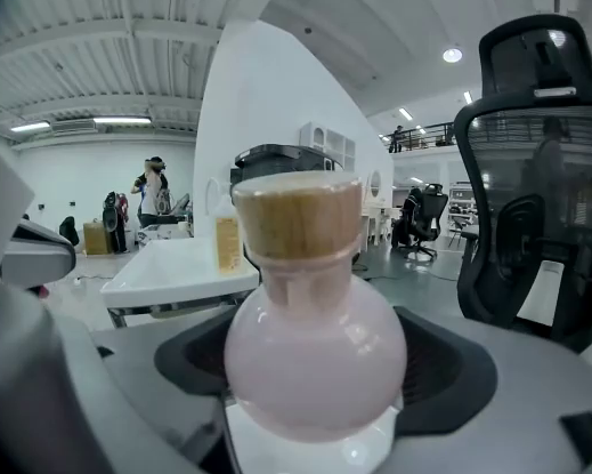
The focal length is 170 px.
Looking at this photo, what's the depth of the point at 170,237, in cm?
The point at 170,237 sits about 117.8cm away.
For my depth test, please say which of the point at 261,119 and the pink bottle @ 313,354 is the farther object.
The point at 261,119, I'd say.
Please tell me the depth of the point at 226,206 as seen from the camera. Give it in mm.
Depth: 516mm.
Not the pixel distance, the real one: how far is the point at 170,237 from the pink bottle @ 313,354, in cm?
Straight line: 147.8cm.
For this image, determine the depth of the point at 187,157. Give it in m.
The point at 187,157 sits about 3.389m away.
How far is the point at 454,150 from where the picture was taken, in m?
Estimated at 3.325m.
